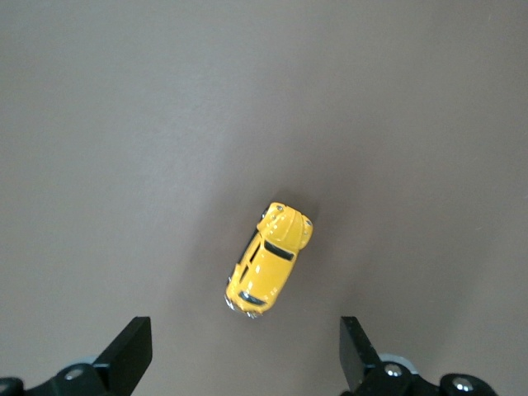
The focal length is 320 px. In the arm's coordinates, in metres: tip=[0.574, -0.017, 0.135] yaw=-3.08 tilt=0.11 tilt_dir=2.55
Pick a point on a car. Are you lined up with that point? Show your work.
Car: pixel (269, 261)
Where the gripper would land: (242, 244)
Gap right in the image ~ 0.022 m
Gap up in the image ~ -0.008 m
Image right, in the arm's axes = (cos(yaw), sin(yaw)) = (cos(-3.08), sin(-3.08)) = (-0.998, -0.062)
Image up, in the arm's axes = (-sin(yaw), cos(yaw)) = (0.062, -0.998)
Move = gap right * image right + gap up * image up = 0.022 * (-0.998, -0.062) + (-0.008) * (0.062, -0.998) = (-0.022, 0.007) m
New position = tip + move = (0.574, -0.017) + (-0.022, 0.007) = (0.552, -0.010) m
Distance to move = sqrt((-0.022)**2 + 0.007**2) = 0.023 m
Lined up (within 0.02 m)? 0.023 >= 0.02, so no
